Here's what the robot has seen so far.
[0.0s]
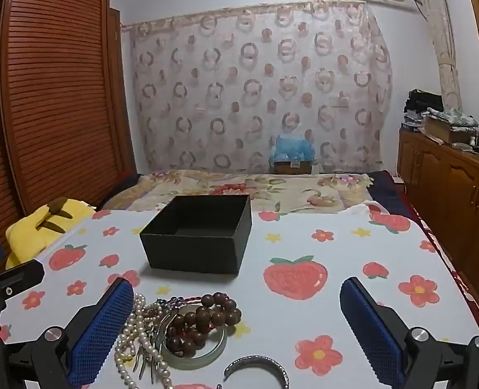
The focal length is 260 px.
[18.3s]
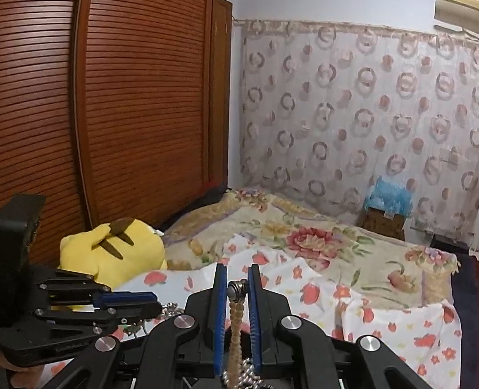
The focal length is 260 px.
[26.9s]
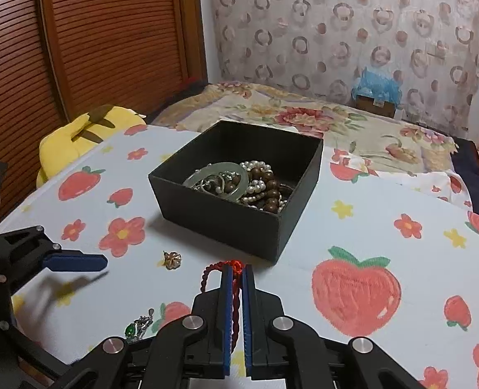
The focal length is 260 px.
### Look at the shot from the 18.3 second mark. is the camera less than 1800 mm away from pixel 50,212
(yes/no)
yes

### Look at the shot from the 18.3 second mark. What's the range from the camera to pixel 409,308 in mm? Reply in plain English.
Somewhere near 720 mm.

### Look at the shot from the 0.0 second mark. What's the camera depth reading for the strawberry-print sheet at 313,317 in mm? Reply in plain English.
Depth: 234 mm.

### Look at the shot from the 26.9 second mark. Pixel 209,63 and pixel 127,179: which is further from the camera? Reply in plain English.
Pixel 209,63 is the farther one.

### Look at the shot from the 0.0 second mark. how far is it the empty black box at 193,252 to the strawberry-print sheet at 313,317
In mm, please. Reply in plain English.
Around 162 mm.

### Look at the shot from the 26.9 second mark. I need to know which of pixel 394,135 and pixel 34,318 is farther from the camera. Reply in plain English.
pixel 394,135

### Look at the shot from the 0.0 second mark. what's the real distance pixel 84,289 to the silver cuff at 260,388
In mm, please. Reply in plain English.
They're about 271 mm apart.

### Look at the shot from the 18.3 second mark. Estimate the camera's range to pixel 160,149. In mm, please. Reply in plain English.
1120 mm.

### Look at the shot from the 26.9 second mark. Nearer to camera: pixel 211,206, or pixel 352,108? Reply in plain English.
Pretty sure it's pixel 211,206.

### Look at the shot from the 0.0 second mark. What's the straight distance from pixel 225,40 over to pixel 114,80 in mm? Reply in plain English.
That's roughly 1071 mm.

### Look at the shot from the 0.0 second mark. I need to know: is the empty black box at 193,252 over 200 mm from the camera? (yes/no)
yes

